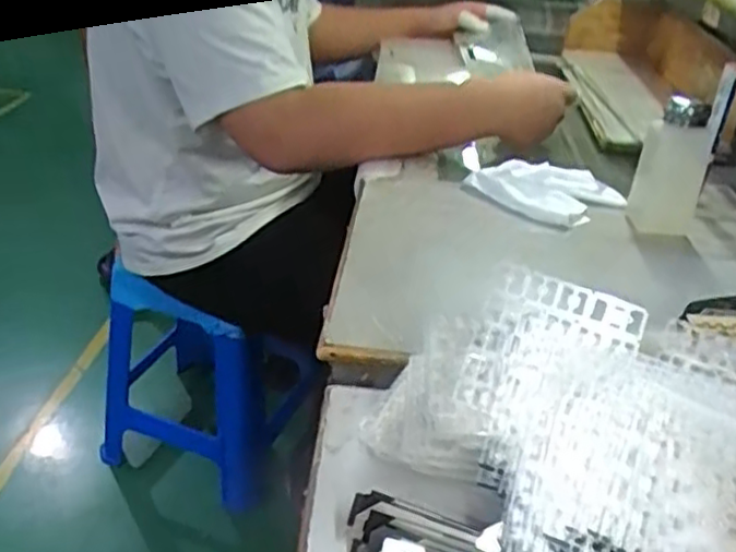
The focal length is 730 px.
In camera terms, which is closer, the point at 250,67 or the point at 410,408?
the point at 410,408

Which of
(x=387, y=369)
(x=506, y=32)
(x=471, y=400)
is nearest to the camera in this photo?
(x=471, y=400)

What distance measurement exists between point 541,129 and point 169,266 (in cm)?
56.4

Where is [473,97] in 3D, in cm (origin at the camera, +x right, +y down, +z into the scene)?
(13.0, -21.9, 89.4)

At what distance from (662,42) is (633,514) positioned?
3.943ft

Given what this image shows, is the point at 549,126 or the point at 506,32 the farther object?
the point at 506,32

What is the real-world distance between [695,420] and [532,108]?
666mm

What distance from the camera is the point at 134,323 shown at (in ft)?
4.880

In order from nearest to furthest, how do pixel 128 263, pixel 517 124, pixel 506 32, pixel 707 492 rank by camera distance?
pixel 707 492, pixel 517 124, pixel 128 263, pixel 506 32

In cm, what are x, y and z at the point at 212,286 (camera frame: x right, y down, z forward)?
(-24.7, 1.6, 115.3)

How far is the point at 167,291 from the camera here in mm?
1128

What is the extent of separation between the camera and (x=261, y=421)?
1548mm

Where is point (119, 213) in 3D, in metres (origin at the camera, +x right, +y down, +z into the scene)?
(-0.370, -0.094, 1.083)

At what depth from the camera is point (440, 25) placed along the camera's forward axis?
5.257ft

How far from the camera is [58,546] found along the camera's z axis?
4.708 ft

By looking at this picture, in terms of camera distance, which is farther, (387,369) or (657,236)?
(657,236)

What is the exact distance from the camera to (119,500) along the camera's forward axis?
142.7 cm

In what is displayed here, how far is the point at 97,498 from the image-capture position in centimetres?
142.7

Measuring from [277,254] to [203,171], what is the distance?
0.213 m

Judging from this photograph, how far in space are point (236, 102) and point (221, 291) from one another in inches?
16.68

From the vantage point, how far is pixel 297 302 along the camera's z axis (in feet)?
4.438

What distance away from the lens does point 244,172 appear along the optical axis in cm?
105.0

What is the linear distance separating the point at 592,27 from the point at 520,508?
120.1 cm
